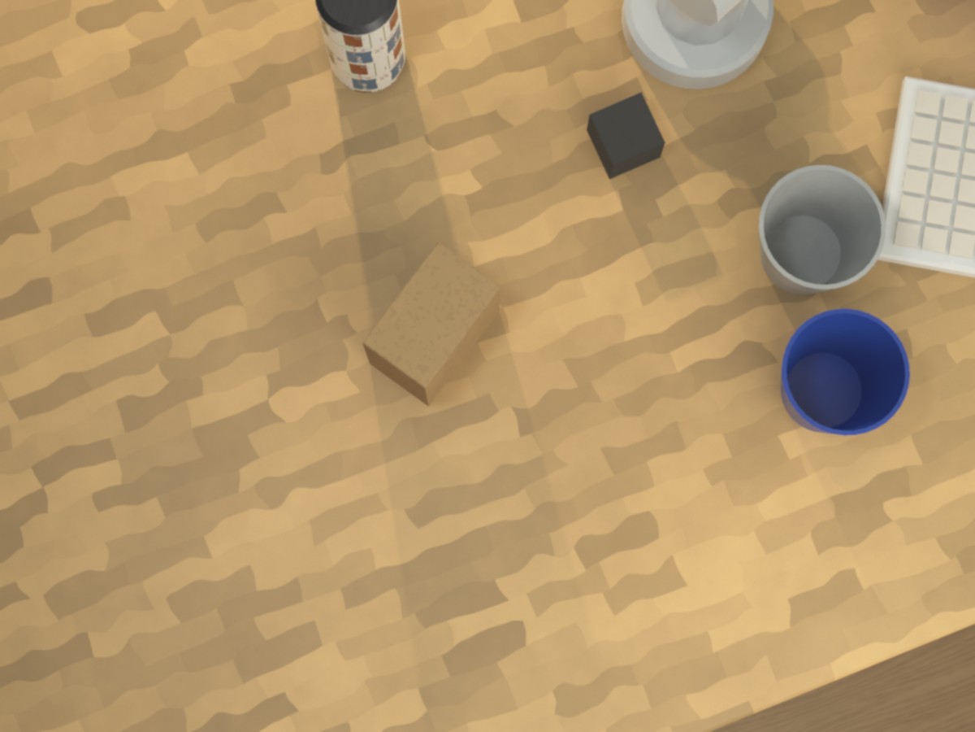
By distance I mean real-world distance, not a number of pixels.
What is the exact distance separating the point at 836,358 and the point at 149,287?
18.71 inches

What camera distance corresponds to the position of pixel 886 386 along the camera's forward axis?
129.6cm

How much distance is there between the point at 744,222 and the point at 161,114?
41.4 cm

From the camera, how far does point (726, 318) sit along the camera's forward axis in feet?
4.45

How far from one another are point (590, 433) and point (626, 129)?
0.21 meters

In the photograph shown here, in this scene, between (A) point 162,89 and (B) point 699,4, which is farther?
(A) point 162,89

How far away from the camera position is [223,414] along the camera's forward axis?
1344 mm

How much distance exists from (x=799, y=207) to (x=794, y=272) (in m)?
0.04

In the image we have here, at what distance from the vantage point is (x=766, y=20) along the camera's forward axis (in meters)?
1.35

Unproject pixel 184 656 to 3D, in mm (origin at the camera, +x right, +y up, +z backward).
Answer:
(-203, -195, -1318)

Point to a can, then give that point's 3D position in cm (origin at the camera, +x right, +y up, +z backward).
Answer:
(363, 41), at (-8.0, 20.8, -126.6)

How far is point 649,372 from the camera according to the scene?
1.35 m

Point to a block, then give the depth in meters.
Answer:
(625, 135), 1.335 meters

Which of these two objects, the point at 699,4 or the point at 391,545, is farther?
the point at 391,545

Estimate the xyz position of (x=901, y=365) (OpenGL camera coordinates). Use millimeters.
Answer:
(267, 0, -1269)

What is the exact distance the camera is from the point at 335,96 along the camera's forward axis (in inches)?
54.29

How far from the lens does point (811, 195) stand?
4.360 ft

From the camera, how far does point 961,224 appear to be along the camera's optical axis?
1349 millimetres
